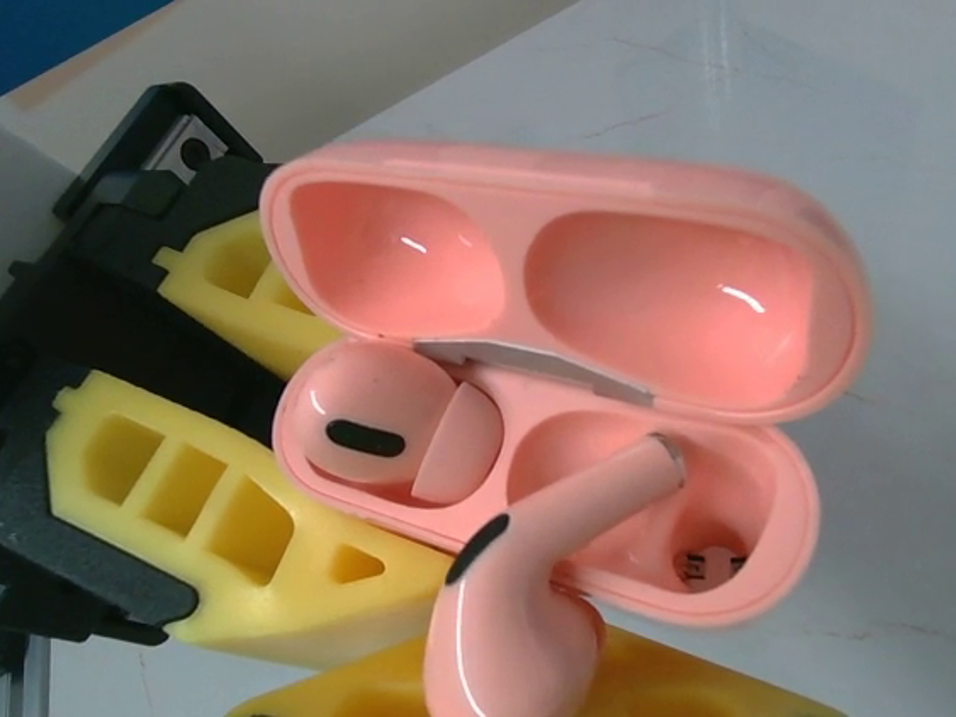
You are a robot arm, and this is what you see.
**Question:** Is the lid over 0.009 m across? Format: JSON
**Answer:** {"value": true}

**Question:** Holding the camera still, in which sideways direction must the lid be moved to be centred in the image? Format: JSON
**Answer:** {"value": "left"}

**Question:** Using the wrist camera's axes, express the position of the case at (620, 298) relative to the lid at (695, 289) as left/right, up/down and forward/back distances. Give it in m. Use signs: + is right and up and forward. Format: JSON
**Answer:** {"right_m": -0.006, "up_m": 0.000, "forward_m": 0.003}

